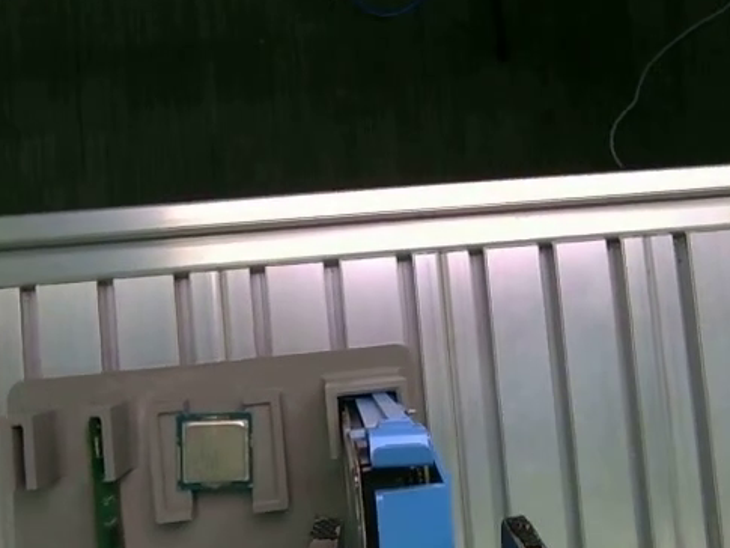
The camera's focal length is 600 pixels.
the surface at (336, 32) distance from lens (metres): 1.17
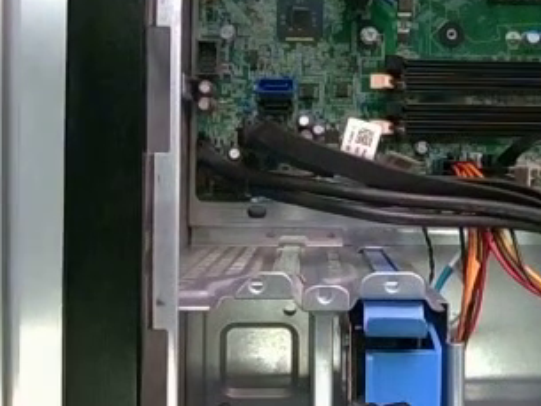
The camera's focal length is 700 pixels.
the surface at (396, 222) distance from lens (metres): 0.25
